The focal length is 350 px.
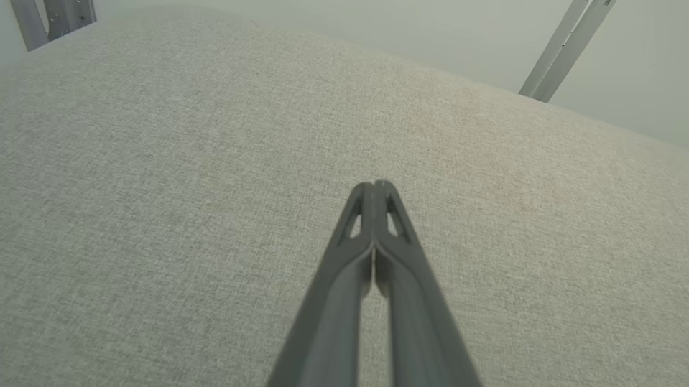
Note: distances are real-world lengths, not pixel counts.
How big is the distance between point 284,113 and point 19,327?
19.4 cm

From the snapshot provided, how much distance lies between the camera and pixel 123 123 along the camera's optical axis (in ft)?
0.770

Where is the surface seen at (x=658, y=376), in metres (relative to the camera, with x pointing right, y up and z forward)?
(0.176, -0.104, 0.185)

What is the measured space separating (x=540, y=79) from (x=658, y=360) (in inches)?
26.51

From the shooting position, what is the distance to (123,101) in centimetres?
25.1

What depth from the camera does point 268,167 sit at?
0.750 ft

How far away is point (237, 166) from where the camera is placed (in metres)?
0.225

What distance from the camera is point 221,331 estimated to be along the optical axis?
0.533ft

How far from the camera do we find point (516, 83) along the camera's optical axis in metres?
0.730

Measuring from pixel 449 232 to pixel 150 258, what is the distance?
0.553ft

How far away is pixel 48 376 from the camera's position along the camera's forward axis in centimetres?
13.9

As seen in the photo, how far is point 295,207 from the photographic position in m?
0.211

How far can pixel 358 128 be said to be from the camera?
0.908 feet

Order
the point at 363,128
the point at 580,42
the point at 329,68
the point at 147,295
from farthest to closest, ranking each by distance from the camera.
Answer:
the point at 580,42, the point at 329,68, the point at 363,128, the point at 147,295

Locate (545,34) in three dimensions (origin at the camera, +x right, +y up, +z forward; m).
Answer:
(0.401, 0.316, 0.652)

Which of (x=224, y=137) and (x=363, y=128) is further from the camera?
(x=363, y=128)

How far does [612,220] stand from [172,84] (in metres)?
0.365

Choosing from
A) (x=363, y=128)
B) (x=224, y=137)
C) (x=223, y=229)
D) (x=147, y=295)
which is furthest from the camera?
(x=363, y=128)

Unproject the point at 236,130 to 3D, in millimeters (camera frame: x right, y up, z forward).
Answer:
(-76, 45, 248)

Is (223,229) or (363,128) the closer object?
(223,229)

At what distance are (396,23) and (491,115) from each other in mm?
428

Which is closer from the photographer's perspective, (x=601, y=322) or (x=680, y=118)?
(x=601, y=322)

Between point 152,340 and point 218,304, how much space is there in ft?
0.097
